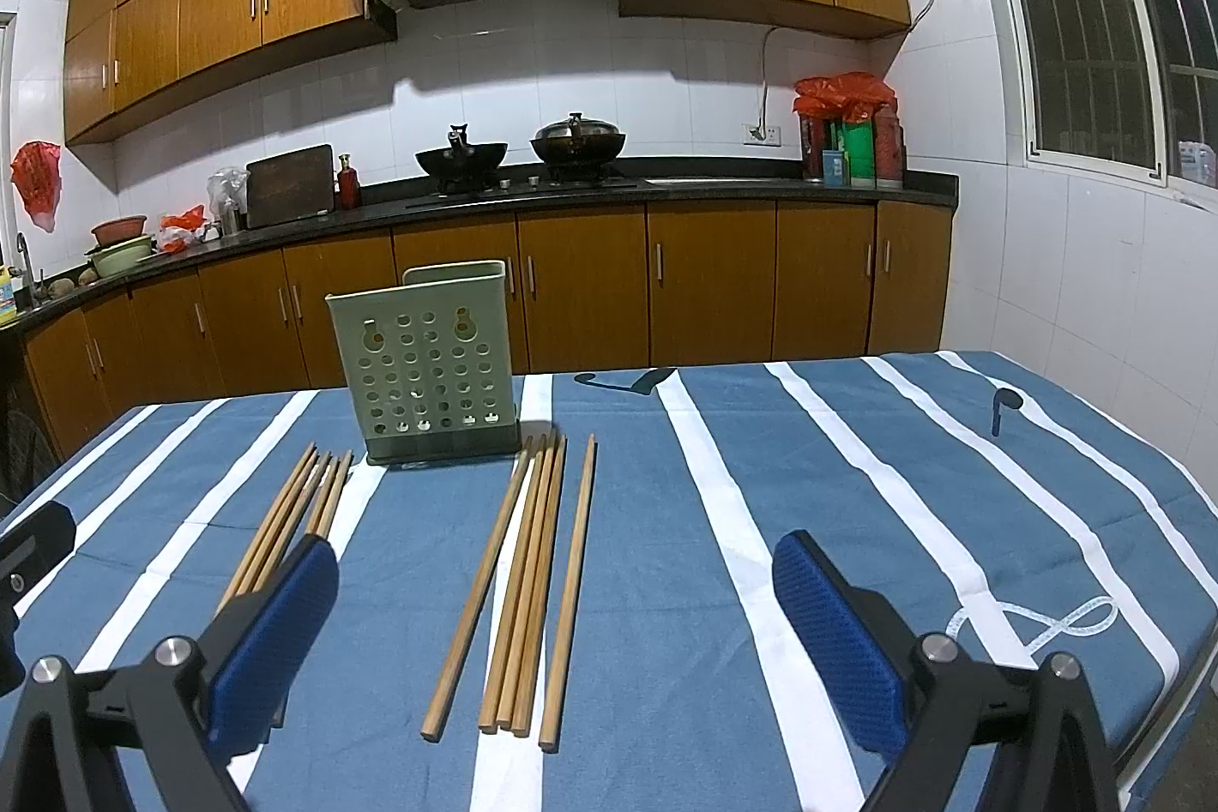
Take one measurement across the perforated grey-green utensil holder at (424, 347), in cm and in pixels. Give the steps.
Physical span ≈ 13.0 cm
Opposite edges: (345, 371), (510, 355)
Span in pixels = √((510 − 345)² + (371 − 355)²) = 166 px
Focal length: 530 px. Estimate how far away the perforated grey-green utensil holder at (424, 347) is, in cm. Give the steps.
Distance = focal length × physical span ÷ span in pixels = 530 × 13.0 ÷ 166 = 41.5 cm
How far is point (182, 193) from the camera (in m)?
1.912
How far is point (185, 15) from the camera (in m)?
1.272
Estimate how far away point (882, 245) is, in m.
1.506
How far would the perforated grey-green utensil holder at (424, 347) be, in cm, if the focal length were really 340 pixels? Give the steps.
Distance = focal length × physical span ÷ span in pixels = 340 × 13.0 ÷ 166 = 26.6 cm
